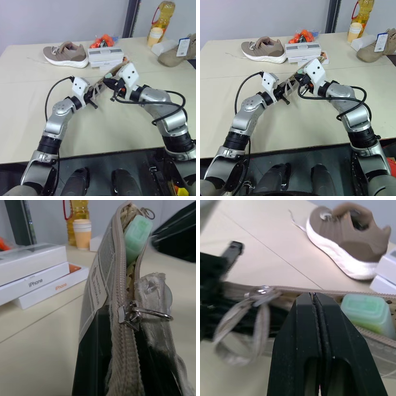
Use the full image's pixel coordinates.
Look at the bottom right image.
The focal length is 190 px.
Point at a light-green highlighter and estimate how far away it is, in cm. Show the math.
Pixel: (367, 312)
Edges: (366, 329), (378, 297)
Size in the image = sqrt((378 - 366)**2 + (329 - 297)**2) = 34 px
True size ~ 2.0 cm
Depth = focal length * true size / size in the image = 190 * 2.0 / 34 = 11.2 cm
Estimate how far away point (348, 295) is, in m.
0.112
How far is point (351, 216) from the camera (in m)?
0.400
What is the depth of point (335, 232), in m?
0.411
